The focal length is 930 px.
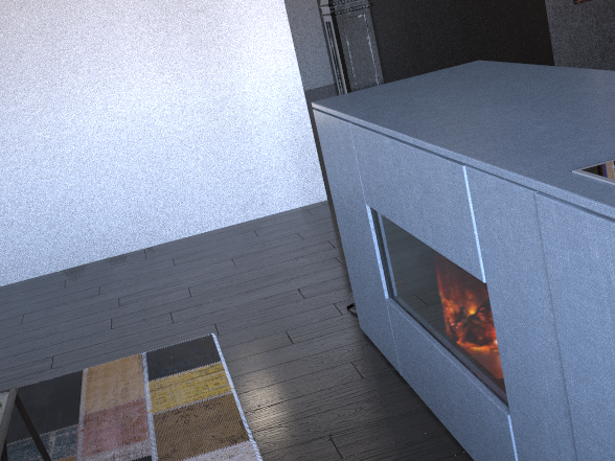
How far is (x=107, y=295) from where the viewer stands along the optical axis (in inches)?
177

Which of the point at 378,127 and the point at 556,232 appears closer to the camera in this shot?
the point at 556,232

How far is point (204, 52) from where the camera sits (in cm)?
510

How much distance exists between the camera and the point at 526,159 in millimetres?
1661

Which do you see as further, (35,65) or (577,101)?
(35,65)

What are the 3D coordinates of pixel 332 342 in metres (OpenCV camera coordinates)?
(0.09, 0.40, 3.29)

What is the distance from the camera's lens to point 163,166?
518 centimetres

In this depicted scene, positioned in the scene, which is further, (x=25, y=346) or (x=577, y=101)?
(x=25, y=346)

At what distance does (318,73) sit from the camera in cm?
1120

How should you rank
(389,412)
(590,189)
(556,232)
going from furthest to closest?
1. (389,412)
2. (556,232)
3. (590,189)

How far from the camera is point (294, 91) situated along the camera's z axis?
5246mm

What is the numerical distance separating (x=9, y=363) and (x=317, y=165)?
2.22m

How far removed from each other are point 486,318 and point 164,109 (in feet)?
11.3

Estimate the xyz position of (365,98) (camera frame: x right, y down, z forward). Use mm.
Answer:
(181, -412, 2904)

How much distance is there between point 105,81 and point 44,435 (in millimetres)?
2500

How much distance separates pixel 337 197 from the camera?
3.11 metres

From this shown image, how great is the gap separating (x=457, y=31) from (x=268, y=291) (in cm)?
361

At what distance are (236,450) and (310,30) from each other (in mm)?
8950

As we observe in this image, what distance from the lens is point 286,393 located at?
117 inches

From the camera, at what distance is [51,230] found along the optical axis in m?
5.12

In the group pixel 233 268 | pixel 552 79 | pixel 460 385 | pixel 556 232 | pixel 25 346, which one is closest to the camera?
pixel 556 232

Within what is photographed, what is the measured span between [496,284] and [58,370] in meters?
2.28

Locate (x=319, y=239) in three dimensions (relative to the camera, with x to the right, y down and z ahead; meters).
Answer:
(0.06, 0.05, 4.62)
